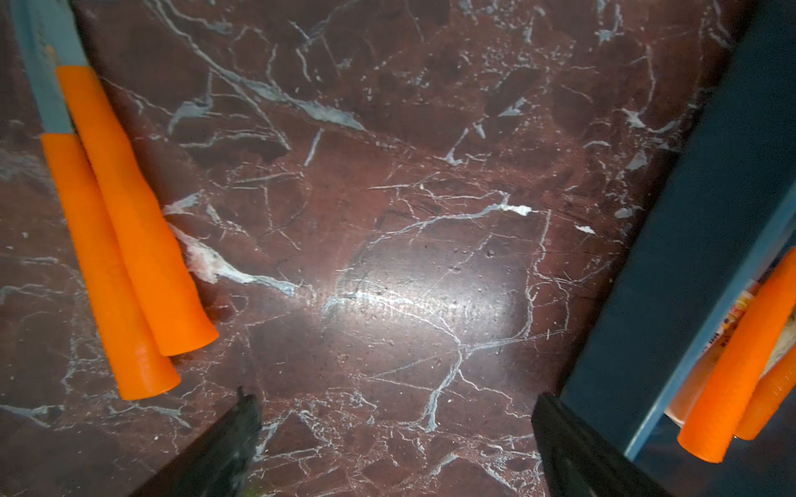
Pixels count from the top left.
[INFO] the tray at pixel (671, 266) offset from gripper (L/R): Right by 0.153 m.
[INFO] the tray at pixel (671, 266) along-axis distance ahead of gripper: 0.072 m.
